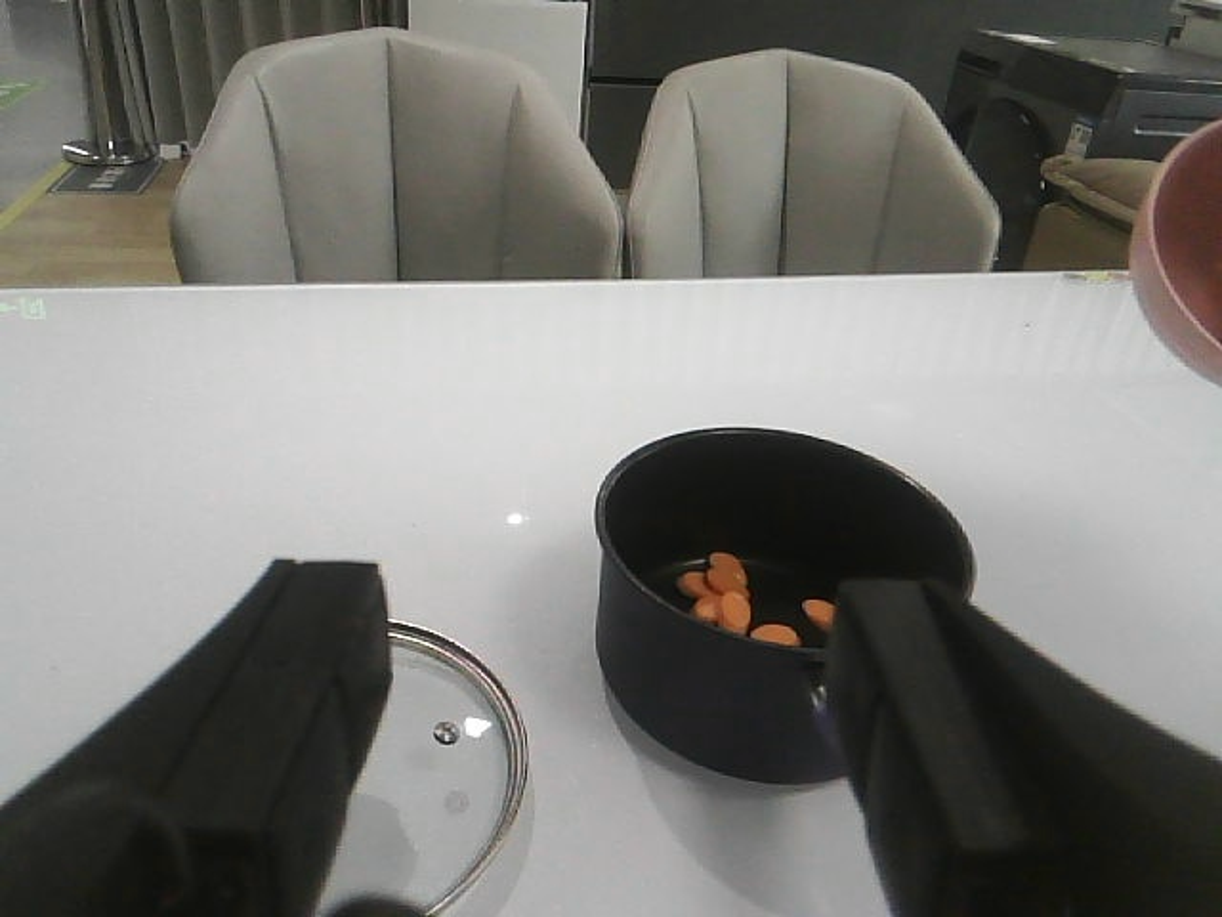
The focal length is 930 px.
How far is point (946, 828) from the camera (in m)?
0.080
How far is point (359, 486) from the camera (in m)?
0.583
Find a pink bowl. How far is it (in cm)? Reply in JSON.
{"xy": [1177, 230], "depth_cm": 42.1}
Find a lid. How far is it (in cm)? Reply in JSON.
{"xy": [440, 791], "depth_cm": 39.7}
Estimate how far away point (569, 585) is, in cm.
51.1
